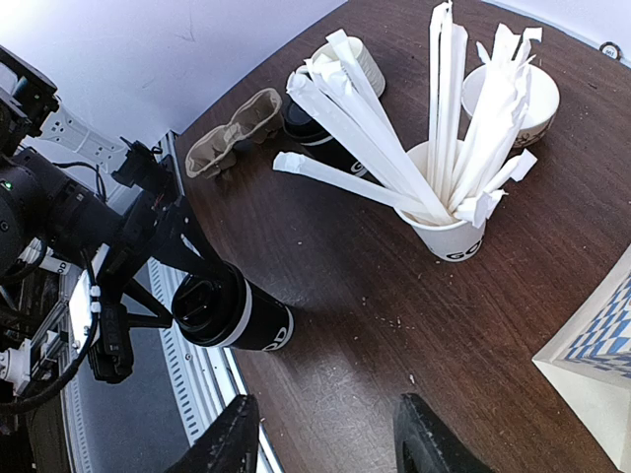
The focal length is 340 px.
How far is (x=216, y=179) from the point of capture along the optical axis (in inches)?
23.29

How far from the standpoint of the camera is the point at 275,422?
13.55 inches

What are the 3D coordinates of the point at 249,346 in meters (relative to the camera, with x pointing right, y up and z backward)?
(-0.074, -0.119, -0.335)

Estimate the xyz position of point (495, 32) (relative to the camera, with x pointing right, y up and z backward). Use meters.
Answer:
(0.296, 0.341, -0.440)

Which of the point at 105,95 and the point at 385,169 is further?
the point at 105,95

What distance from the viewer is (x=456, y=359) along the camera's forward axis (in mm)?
289

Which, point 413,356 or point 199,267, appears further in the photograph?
point 413,356

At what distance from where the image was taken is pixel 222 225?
529 millimetres

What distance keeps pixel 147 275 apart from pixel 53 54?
1.877ft

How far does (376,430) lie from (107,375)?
25.2cm

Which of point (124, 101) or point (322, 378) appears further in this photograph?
point (124, 101)

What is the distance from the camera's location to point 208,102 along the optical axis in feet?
2.614

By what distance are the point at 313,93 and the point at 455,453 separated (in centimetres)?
20.0

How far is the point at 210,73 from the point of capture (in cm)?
74.1

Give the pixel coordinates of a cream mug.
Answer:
(363, 61)

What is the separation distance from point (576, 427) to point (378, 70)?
0.520 metres

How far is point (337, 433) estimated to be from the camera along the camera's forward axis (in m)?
0.309

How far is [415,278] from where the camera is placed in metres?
0.345
